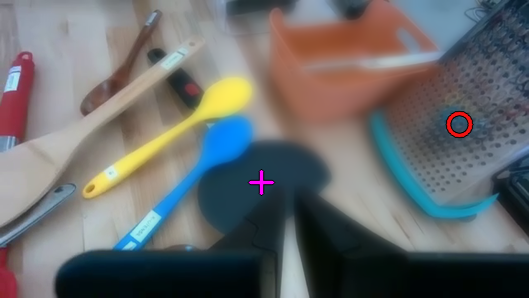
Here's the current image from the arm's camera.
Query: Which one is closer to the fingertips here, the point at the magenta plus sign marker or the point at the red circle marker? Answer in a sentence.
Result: It's the point at the magenta plus sign marker that's closer.
